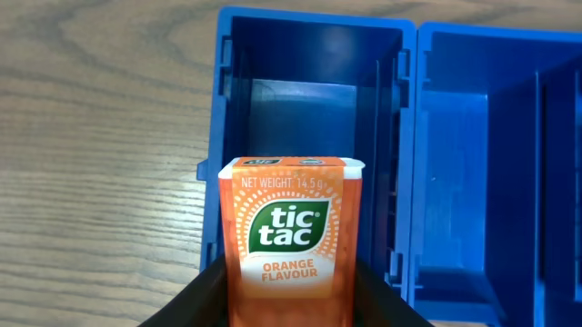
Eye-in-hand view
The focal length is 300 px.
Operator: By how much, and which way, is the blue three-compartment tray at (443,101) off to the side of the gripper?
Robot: Right by 11.1 centimetres
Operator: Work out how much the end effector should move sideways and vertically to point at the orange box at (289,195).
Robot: Right by 0.1 centimetres and up by 3.5 centimetres
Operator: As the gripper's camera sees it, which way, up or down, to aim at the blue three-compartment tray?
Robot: Up
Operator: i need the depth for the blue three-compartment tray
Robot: 22.5 centimetres
